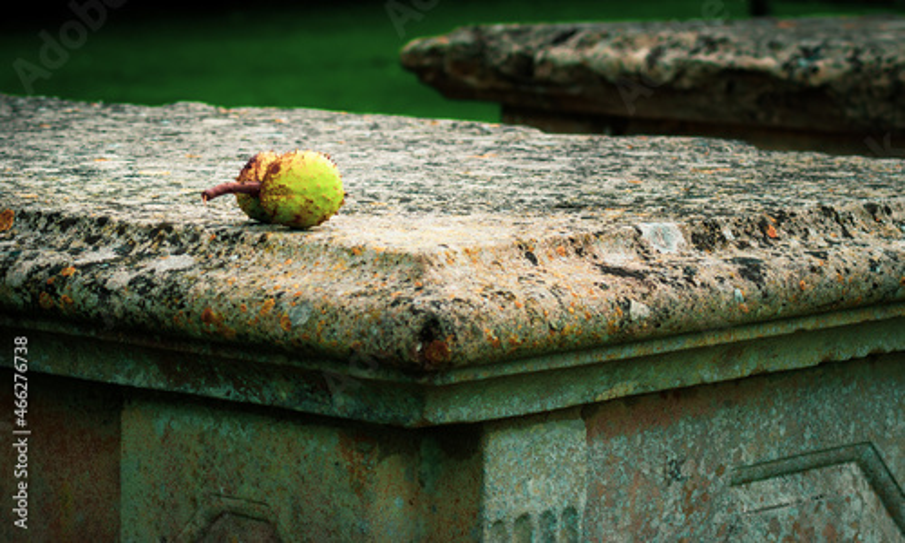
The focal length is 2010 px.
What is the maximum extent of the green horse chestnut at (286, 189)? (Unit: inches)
2.2 in.
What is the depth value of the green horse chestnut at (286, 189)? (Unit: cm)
79.6 cm.
